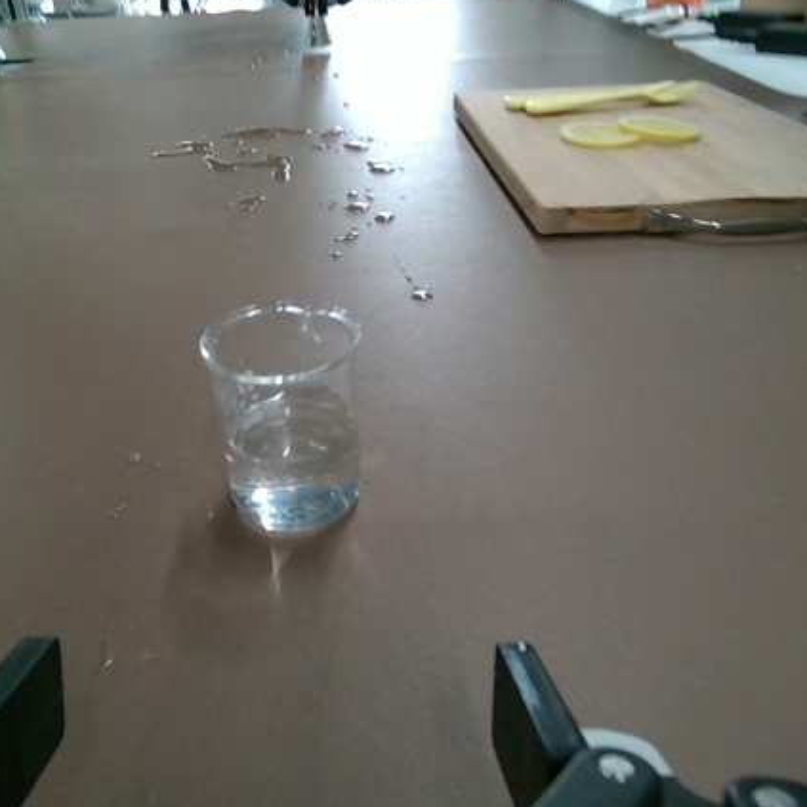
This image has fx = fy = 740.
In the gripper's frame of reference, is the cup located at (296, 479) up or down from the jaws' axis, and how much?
Up by 0.022 m.
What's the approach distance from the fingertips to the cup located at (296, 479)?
Roughly 0.076 m.
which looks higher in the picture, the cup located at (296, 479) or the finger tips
The cup located at (296, 479).
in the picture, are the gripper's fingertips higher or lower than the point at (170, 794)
Higher.
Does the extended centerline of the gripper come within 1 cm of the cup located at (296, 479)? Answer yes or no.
no
